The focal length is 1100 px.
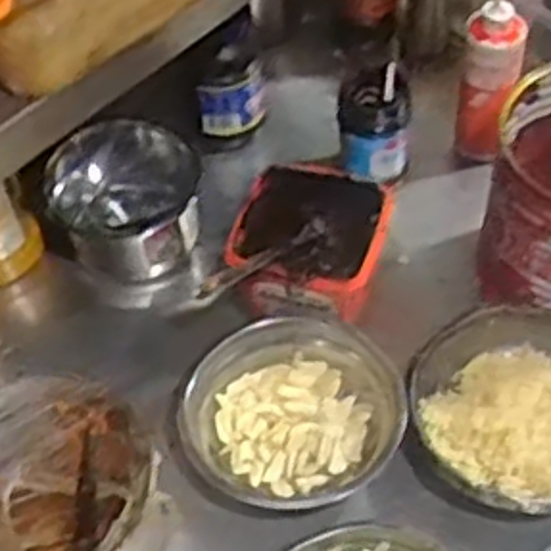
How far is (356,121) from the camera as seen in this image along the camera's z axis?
94.5 centimetres

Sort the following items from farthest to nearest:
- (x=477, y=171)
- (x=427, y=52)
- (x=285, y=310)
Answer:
(x=427, y=52) → (x=477, y=171) → (x=285, y=310)

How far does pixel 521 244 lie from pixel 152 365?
327 mm

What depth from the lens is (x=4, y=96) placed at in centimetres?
75.3

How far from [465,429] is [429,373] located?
62 mm

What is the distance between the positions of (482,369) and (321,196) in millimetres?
190

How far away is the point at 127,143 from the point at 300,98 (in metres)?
0.227

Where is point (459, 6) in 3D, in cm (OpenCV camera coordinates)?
(18.3, -26.4, 111.1)

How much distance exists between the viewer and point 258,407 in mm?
864

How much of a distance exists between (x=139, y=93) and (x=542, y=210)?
38.7 centimetres

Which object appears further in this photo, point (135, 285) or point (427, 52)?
point (427, 52)

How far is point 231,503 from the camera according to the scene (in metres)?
0.809

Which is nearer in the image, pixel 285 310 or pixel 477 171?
pixel 285 310

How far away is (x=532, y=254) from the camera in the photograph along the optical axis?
32.41 inches

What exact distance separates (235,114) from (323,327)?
25.7cm

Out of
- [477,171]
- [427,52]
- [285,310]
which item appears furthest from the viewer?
[427,52]

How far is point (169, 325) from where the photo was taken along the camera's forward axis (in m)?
0.952

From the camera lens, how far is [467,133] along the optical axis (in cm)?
100.1

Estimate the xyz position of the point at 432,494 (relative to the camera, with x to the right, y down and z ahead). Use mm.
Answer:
(118, 164, 810)

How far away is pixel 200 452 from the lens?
822 mm

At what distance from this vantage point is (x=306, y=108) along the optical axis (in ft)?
3.757

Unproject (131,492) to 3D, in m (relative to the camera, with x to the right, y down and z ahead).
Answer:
(-0.094, 0.141, 0.711)
